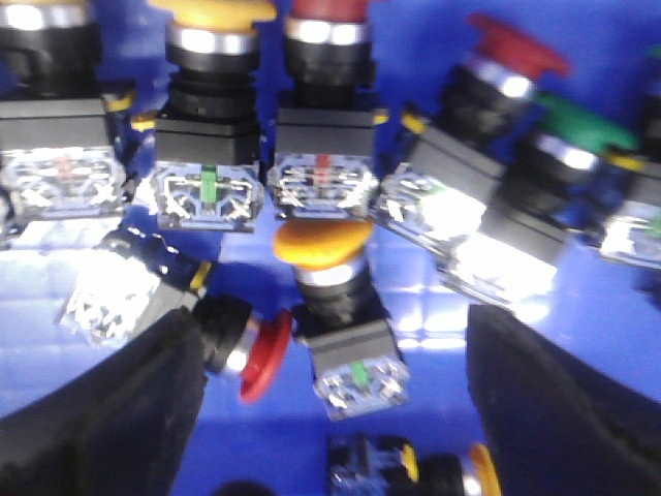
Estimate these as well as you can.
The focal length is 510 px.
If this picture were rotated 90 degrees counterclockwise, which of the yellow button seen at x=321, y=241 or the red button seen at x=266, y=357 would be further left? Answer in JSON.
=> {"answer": "the yellow button"}
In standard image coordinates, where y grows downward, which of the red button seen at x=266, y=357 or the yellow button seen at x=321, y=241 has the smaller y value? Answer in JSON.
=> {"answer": "the yellow button"}
